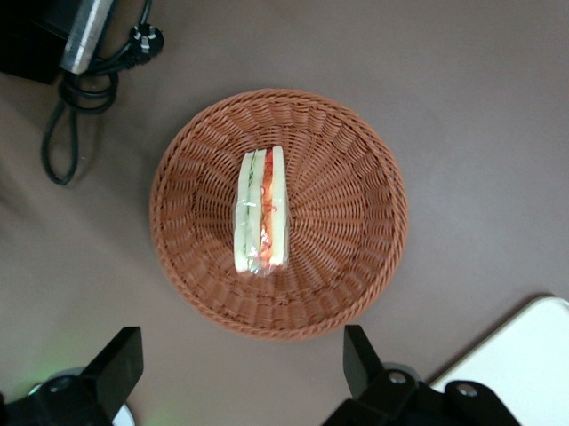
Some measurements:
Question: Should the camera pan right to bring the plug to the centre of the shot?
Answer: No.

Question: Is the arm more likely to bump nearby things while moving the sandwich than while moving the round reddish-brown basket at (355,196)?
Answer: No.

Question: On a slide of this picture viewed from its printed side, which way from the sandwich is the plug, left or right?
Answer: Left.

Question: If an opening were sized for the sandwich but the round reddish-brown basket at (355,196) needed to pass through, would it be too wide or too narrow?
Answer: Too narrow.

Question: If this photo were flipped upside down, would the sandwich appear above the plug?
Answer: Yes.

